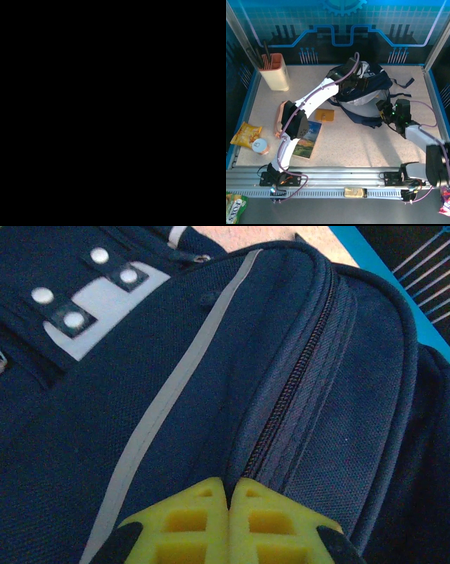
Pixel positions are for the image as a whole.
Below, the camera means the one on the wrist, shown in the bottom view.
Operator: Which object lies further away from the lens, the surface at (353, 482) or the surface at (402, 286)?
Robot: surface at (402, 286)
Operator: How far back from the lens is the surface at (300, 395) (cm)? Roughly is fine. Leave out the unit.
Robot: 10
Operator: How far do you reckon the surface at (192, 521) is from the surface at (300, 395) (cm)? Roughly is fine. Leave out the unit.
Robot: 5
Operator: What is the distance between the camera and the surface at (237, 515) (cm)? Roughly is fine. Leave out the unit.
Robot: 7
Operator: is the surface at (432, 287) closer than 100 centimetres to the camera
Robot: yes
Operator: Tell me how far into the scene the surface at (192, 521) sits, measured from the camera. I need it in cm. Roughly is fine. Leave out the unit.
Robot: 7
